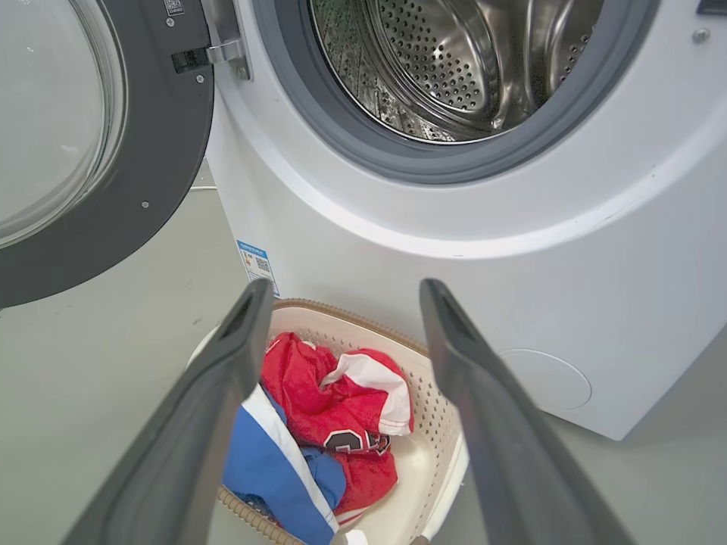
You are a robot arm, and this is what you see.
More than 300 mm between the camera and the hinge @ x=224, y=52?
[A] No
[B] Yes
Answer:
[B] Yes
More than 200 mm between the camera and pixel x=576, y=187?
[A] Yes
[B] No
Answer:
[A] Yes
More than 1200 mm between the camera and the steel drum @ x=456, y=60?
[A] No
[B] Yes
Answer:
[A] No
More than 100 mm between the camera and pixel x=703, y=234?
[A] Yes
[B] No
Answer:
[A] Yes
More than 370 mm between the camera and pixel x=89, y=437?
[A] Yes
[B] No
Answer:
[A] Yes
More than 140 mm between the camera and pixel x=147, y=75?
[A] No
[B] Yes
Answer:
[B] Yes
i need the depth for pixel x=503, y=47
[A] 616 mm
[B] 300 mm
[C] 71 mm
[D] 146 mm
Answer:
[A] 616 mm
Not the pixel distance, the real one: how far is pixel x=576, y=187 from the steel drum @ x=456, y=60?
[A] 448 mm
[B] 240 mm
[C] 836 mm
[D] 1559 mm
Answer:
[A] 448 mm
